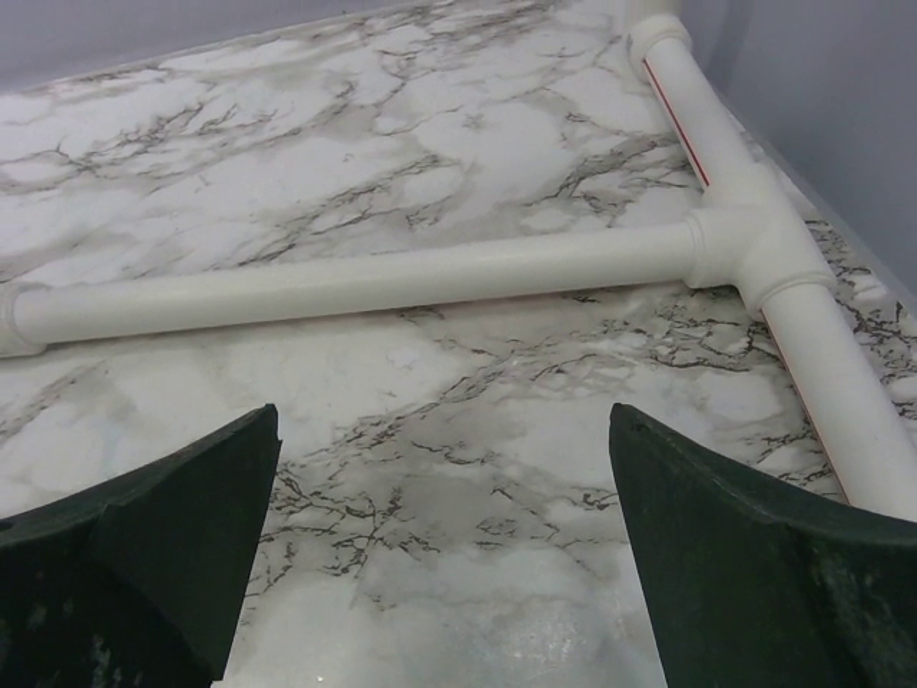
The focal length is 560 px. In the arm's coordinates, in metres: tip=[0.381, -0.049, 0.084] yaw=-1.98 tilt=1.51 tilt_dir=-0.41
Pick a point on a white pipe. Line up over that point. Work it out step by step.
White pipe: pixel (648, 254)
Spot straight below the gripper: (465, 516)
Error right in the image ≈ 0.083 m
Error up in the image ≈ 0.103 m
Image right, in the arm's axes = (cos(yaw), sin(yaw)) = (cos(-1.98), sin(-1.98)) = (-0.398, -0.917)
Image up, in the arm's axes = (-sin(yaw), cos(yaw)) = (0.917, -0.398)
Move = error right × image right + error up × image up = 0.083 × (-0.398, -0.917) + 0.103 × (0.917, -0.398) = (0.061, -0.117) m
Goal = tip + move = (0.381, -0.049) + (0.061, -0.117) = (0.442, -0.166) m
Distance to move = √(0.061² + (-0.117)²) = 0.132 m
Already lined up (within 0.02 m)? 0.132 ≥ 0.02, so no
